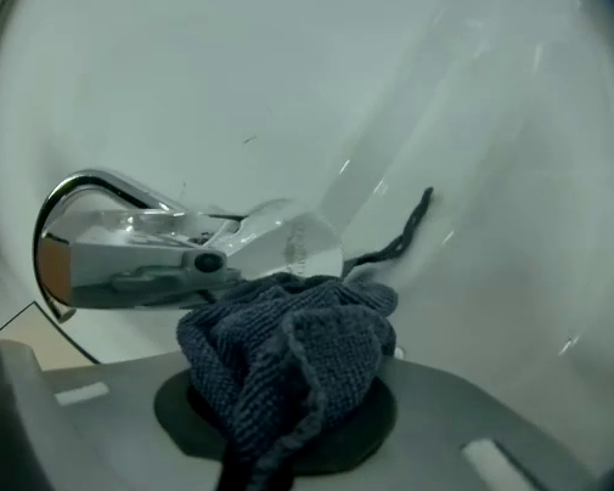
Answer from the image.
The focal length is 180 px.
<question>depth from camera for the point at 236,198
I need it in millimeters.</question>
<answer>171 millimeters.</answer>
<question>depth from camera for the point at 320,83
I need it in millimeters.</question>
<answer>127 millimeters.</answer>
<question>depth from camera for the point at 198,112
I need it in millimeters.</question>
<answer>135 millimeters.</answer>
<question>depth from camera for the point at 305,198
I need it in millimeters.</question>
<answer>166 millimeters.</answer>
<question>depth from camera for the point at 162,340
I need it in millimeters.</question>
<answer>267 millimeters.</answer>
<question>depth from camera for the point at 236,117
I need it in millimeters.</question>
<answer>139 millimeters.</answer>
